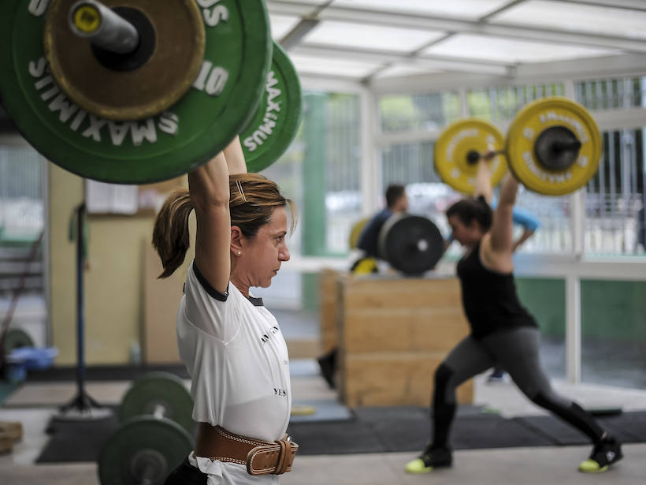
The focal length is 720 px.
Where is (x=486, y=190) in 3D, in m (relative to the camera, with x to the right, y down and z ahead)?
(0.92, -0.29, 4.05)

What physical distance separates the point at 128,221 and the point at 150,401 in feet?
11.1

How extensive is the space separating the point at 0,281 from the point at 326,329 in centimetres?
328

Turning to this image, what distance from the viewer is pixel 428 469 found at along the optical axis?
381cm

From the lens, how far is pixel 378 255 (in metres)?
5.77

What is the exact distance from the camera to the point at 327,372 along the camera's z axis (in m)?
5.94

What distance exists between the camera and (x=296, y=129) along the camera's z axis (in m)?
2.08

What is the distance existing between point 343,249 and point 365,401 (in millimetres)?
4109

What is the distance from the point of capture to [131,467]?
3.13 metres

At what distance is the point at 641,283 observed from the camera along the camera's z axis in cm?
582

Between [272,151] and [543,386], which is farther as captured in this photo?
[543,386]

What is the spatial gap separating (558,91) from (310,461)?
159 inches

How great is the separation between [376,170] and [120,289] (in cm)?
294

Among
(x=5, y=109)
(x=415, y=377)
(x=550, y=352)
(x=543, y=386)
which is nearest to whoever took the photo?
(x=5, y=109)

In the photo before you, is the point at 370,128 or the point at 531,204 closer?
the point at 531,204

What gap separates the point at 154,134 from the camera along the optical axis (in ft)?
3.61

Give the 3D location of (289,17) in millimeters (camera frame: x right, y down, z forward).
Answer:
(-261, -1751, 5606)

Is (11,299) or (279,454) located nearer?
(279,454)

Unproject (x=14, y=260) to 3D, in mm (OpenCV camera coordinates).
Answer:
(-3065, 180, 7096)

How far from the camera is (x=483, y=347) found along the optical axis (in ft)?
12.1

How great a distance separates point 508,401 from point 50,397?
3591 millimetres

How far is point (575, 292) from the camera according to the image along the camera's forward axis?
20.1ft

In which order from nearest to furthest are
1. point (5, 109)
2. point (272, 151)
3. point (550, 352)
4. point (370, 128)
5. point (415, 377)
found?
point (5, 109) → point (272, 151) → point (415, 377) → point (550, 352) → point (370, 128)
